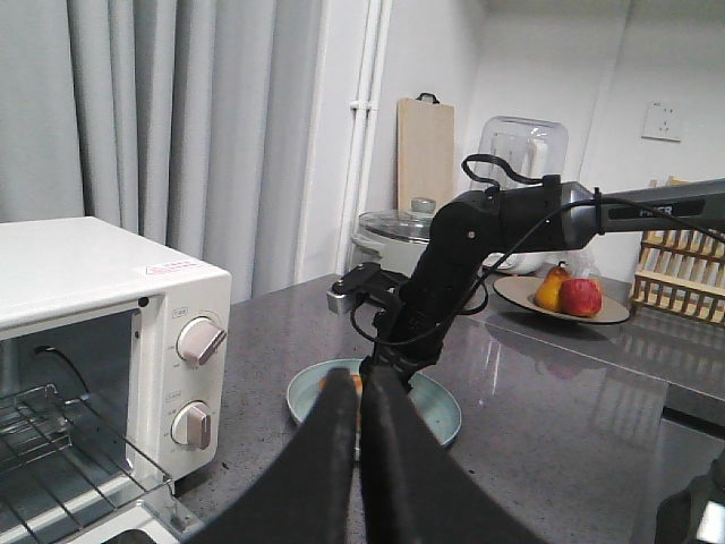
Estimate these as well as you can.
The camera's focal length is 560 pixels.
The 3D distance between the spot at pixel 451,172 and the spot at pixel 547,503 comes to 0.950 metres.
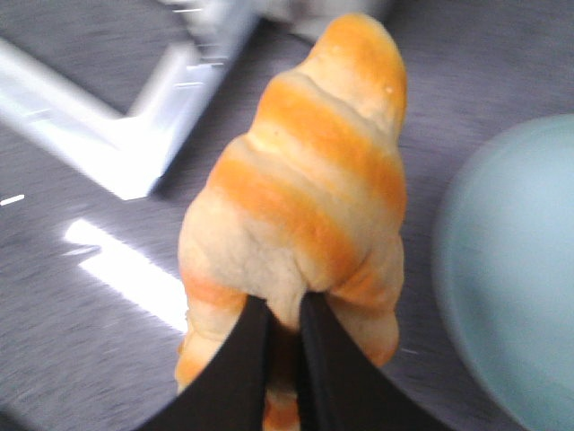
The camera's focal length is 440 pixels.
The 3D distance between the spot at pixel 149,16 and the spot at pixel 506,180 comes to 0.278 metres.
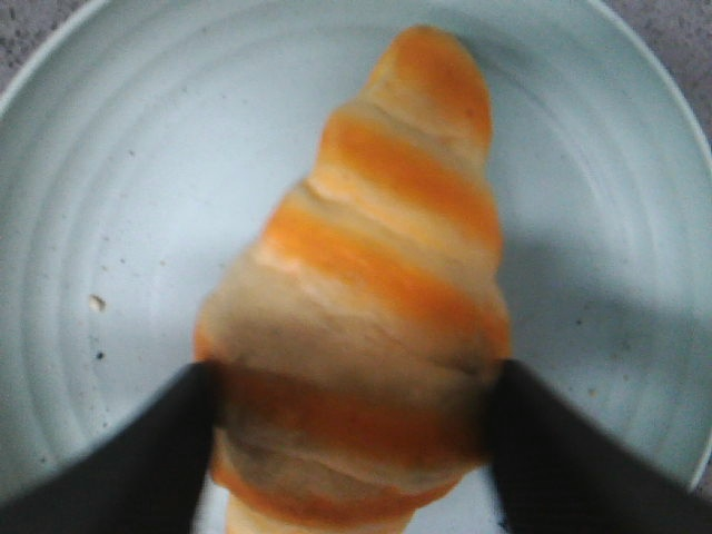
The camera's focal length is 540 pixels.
The 3D distance between the spot at pixel 12,265 and the spot at pixel 357,344 comes to 0.093 metres.
